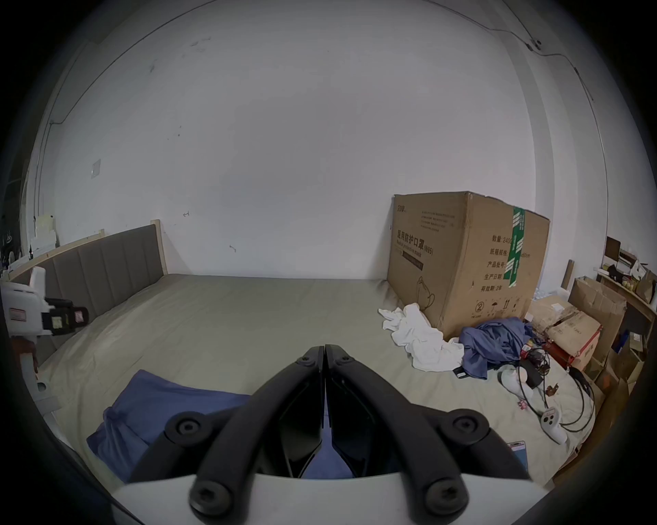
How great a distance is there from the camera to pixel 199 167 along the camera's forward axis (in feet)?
2.999

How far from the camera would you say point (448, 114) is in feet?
2.722

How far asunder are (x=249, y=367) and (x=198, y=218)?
3.223 feet

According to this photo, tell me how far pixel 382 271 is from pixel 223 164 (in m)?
1.133

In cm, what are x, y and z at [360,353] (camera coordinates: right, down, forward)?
(9.3, 27.1, 53.4)

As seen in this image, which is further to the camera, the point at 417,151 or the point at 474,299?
the point at 417,151

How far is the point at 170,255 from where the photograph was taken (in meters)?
1.066

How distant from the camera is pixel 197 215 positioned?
1001mm

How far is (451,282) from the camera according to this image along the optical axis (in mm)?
508

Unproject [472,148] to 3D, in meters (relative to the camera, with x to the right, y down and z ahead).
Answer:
(0.928, -0.745, 0.887)

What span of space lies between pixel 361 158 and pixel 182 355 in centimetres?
116.3

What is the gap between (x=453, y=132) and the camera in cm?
86.5

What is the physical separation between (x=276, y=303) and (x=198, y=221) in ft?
2.462

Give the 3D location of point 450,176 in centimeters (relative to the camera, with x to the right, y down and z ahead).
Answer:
(74.1, -52.7, 95.5)

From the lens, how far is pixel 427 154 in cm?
92.3

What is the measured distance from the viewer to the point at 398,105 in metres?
0.834

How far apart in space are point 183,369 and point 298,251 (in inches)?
32.21

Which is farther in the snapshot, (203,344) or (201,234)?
(201,234)

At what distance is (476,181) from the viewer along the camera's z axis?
954 mm

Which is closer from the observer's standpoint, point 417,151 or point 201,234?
point 417,151

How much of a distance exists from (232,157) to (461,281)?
4.000ft
